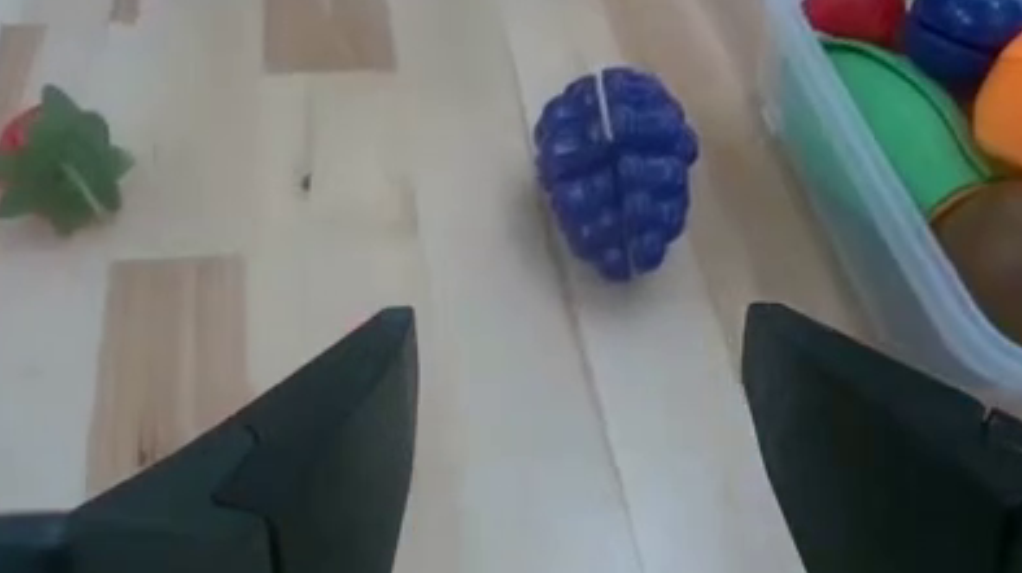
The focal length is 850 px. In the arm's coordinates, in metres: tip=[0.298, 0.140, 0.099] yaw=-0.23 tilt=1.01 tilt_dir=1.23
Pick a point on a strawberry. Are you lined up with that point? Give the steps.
Strawberry: at (854, 3)
Where the gripper would land, going straight down: (462, 564)
Error right in the image ≈ 0.122 m
Error up in the image ≈ 0.172 m
Image right, in the arm's axes = (cos(yaw), sin(yaw)) = (cos(-0.23), sin(-0.23)) = (0.974, -0.228)
Image up, in the arm's axes = (-sin(yaw), cos(yaw)) = (0.228, 0.974)
Move = error right × image right + error up × image up = 0.122 × (0.974, -0.228) + 0.172 × (0.228, 0.974) = (0.158, 0.140) m
New position = tip + move = (0.298, 0.140) + (0.158, 0.140) = (0.456, 0.280) m
Length of the move = √(0.158² + 0.140²) = 0.211 m
Lined up (within 0.02 m)? 0.211 ≥ 0.02, so no
